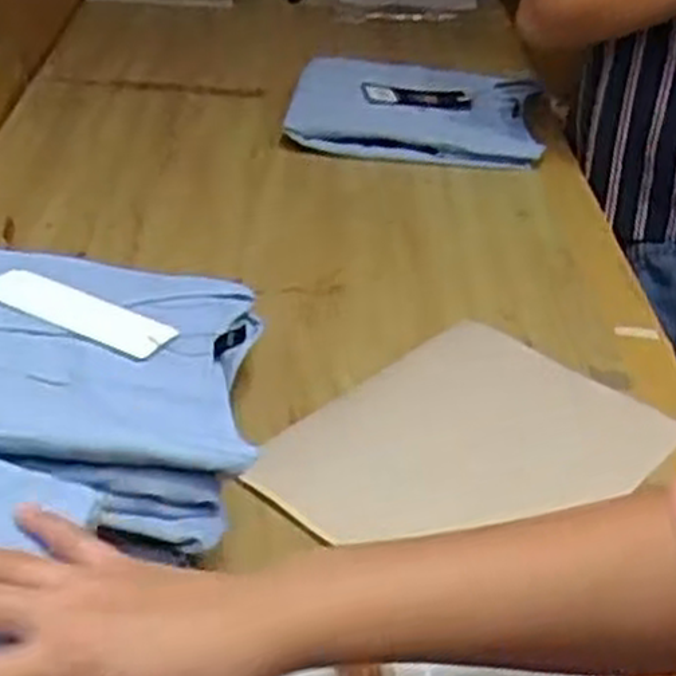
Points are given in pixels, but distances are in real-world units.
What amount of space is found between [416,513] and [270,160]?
562 mm

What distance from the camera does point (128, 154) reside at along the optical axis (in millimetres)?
1089

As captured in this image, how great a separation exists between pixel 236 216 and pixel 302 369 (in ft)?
1.033

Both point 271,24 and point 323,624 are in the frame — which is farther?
point 271,24

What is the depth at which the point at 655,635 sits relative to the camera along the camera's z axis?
17.44 inches

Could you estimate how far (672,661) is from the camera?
0.448m

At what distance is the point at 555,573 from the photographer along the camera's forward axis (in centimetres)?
44.8

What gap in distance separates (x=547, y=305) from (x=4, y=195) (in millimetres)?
503

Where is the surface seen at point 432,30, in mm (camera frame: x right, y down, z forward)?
(141, -460, 1518)

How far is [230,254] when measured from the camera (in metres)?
0.995

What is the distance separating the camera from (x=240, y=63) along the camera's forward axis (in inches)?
50.68

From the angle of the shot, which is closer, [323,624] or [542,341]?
[323,624]

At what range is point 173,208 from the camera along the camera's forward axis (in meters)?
1.040

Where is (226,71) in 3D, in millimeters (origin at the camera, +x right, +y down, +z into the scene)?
(-138, -328, 1269)

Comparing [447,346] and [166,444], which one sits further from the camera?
[447,346]

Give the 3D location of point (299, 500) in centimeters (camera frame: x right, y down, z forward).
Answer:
(-2.3, 10.1, 66.8)

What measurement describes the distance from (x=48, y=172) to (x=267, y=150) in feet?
0.810

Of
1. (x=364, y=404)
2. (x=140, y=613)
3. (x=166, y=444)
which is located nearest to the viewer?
(x=140, y=613)

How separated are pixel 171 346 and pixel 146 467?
10.1 cm

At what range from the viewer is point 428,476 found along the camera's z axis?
701 millimetres

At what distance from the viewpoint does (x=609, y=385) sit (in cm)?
77.6

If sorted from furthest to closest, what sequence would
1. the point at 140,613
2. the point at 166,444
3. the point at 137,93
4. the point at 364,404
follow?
the point at 137,93, the point at 364,404, the point at 166,444, the point at 140,613

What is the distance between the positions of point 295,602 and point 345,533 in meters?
0.220
